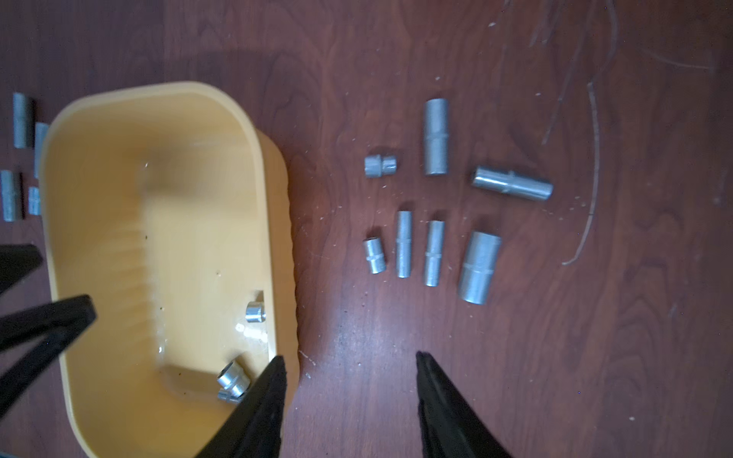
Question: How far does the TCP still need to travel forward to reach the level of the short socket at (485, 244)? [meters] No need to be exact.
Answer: Approximately 0.09 m.

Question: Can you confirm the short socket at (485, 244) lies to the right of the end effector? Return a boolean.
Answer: True

